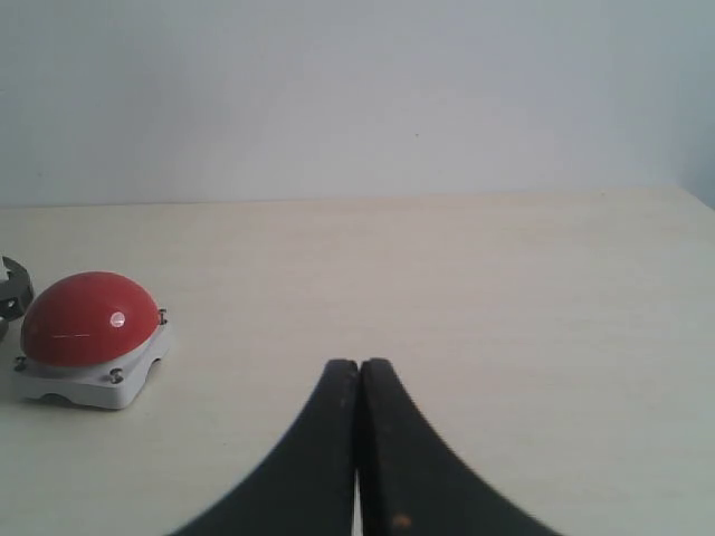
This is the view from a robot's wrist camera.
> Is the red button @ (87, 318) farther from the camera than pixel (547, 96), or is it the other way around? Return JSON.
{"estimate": "pixel (547, 96)"}
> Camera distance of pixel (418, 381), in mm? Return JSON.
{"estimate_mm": 413}
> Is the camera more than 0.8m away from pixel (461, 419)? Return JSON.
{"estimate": false}
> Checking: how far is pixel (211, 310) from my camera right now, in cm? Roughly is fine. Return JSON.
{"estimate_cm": 51}
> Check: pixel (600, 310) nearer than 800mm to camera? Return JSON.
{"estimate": true}
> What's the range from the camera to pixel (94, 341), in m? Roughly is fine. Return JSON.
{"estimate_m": 0.38}
